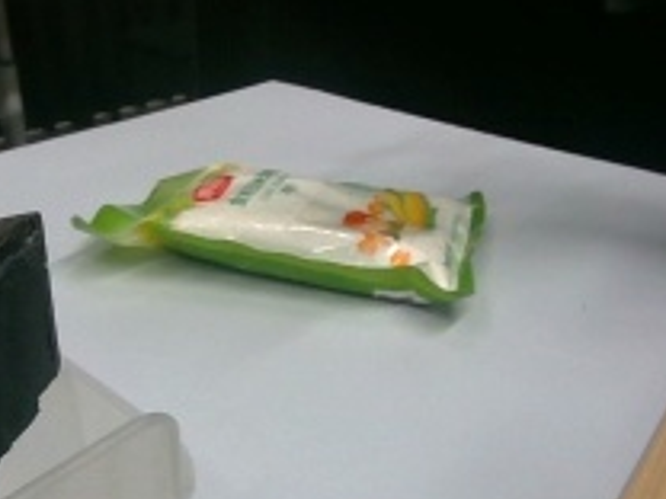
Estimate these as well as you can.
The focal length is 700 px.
Operator: Is the gap between the camera and the spot at pixel (68,43) smaller than 5 m?
Robot: Yes.
Operator: Straight-line distance, the spot at pixel (100,363) to the spot at pixel (379,91)?
Robot: Approx. 0.809 m.
Operator: How long would a straight line from the spot at pixel (136,324) to the spot at pixel (68,43) be?
Robot: Approx. 2.299 m.
Operator: Where along the depth axis is the spot at pixel (136,324), counting from the camera?
Robot: Approx. 0.347 m.
Operator: How much further away from here is the spot at pixel (337,193) than the spot at pixel (100,363)?
Robot: Approx. 0.117 m.
